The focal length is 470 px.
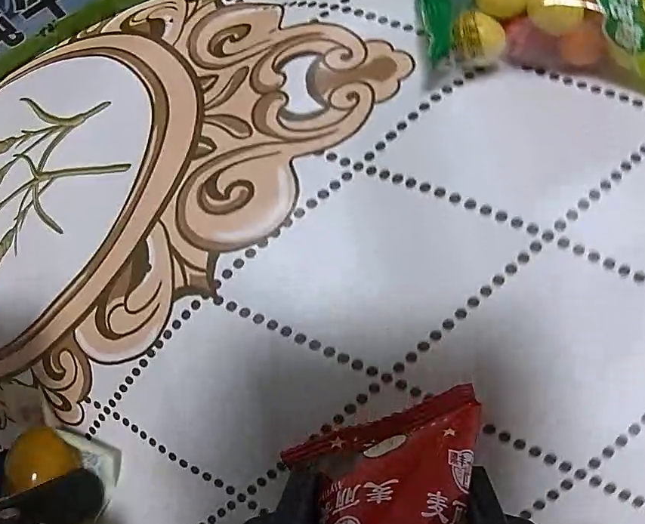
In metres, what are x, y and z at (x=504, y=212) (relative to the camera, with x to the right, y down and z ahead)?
(0.048, -0.015, 0.119)

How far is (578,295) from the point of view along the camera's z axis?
0.107 metres

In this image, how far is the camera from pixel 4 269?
0.522 ft

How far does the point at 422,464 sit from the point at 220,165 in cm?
10.7

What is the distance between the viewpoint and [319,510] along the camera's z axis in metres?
0.090

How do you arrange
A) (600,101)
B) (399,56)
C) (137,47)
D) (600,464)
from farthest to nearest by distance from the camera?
(137,47)
(399,56)
(600,101)
(600,464)

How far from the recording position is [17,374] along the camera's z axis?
0.493 feet

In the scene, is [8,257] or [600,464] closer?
[600,464]

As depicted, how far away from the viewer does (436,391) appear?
0.114m

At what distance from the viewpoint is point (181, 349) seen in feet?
0.447

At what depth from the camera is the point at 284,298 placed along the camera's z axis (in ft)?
0.431

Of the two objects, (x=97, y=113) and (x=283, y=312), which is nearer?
(x=283, y=312)

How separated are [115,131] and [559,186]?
149mm

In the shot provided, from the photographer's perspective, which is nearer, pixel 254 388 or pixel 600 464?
pixel 600 464

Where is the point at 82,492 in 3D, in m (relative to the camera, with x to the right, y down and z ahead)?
(-0.071, 0.060, 0.109)

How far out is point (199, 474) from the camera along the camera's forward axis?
0.126 metres

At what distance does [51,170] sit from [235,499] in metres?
0.141

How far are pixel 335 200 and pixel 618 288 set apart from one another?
0.267 ft

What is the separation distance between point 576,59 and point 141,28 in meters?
0.167

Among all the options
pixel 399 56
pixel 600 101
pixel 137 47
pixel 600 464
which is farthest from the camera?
pixel 137 47

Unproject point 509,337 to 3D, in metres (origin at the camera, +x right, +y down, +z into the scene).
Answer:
(0.047, 0.018, 0.110)

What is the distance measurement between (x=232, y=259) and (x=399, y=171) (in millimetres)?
55

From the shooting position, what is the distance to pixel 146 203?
0.148 m
